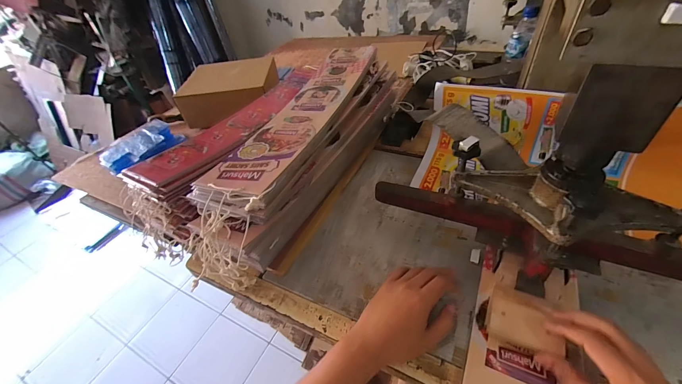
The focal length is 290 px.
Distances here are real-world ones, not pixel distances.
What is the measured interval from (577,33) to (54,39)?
8.250 feet

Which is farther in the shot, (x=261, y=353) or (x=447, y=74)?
(x=261, y=353)

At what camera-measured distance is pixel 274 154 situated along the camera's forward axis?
1.592 feet

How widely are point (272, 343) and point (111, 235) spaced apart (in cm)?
136.9

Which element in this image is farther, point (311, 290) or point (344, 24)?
point (344, 24)

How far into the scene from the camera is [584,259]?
398 mm

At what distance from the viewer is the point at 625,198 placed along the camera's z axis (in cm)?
33.2

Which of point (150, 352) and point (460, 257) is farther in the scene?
point (150, 352)

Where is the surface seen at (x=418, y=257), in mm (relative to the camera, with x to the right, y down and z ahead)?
(130, 109, 482)

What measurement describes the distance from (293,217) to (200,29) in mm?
1988

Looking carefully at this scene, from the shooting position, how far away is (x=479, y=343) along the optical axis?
1.223 ft

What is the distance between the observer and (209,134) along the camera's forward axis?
0.639m

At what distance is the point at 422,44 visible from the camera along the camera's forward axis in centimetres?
122.3

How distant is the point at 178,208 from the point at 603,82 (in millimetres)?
599

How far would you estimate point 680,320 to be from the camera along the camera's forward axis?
14.54 inches

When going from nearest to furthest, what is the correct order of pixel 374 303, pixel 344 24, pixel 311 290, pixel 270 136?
pixel 374 303 → pixel 311 290 → pixel 270 136 → pixel 344 24

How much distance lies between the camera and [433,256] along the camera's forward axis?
47.9 centimetres

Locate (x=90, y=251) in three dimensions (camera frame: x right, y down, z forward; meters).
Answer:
(-1.624, 0.387, 1.867)

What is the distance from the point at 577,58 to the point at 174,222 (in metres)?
0.602

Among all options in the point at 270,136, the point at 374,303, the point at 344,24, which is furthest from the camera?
the point at 344,24

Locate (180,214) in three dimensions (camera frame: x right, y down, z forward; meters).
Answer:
(-0.286, 0.039, 0.512)

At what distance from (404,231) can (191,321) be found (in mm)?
1366

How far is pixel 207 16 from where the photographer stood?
191.6 cm
